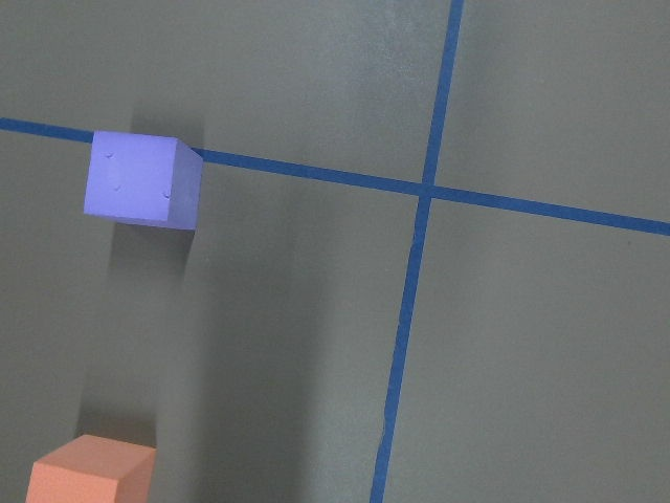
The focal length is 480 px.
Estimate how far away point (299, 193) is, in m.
0.396
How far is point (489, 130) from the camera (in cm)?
39.5
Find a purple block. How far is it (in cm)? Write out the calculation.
Pixel: (144, 177)
Edges: (89, 173), (199, 186)
Span in the image = √((199 - 89)² + (186 - 173)²) = 111 px
Real span ≈ 7.9 cm
Distance from the camera = focal length × real span / span in the image = 480 × 7.9 / 111 = 34.2 cm
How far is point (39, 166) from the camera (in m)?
0.405
